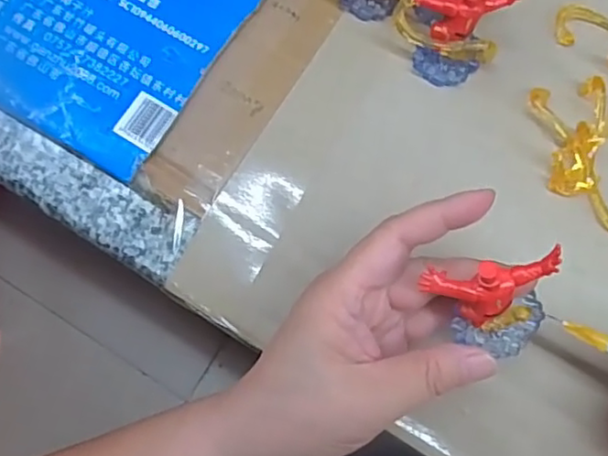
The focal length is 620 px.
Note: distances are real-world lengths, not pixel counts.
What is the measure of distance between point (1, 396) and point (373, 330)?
101.1 cm

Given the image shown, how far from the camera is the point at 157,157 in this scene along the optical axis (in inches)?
12.65

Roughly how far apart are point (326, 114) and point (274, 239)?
0.233ft

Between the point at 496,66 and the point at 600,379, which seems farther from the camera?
the point at 496,66

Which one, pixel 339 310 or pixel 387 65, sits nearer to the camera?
pixel 339 310

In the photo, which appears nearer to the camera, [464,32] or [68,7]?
[464,32]

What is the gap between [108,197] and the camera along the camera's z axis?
32.4 cm

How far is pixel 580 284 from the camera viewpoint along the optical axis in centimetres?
29.1

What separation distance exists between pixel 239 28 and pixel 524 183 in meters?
0.169

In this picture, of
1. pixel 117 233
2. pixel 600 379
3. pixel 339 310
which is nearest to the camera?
pixel 339 310

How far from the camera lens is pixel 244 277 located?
0.309 metres

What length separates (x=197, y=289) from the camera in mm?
308

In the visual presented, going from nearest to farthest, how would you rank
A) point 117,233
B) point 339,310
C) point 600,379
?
point 339,310 → point 600,379 → point 117,233

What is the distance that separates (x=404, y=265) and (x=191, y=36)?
0.175m

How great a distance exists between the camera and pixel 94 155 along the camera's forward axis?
321 mm

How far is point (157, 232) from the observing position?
12.49 inches

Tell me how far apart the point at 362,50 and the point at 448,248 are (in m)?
0.115

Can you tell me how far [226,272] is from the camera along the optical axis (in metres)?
0.310

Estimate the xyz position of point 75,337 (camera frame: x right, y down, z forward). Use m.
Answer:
(-0.397, 0.191, 1.091)

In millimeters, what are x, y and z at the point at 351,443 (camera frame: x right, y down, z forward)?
(19, 85, 242)

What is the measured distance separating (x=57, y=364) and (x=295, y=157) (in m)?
0.921

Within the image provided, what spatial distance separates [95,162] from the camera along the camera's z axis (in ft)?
1.053

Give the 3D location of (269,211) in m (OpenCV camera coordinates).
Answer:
(-0.017, -0.008, 0.311)
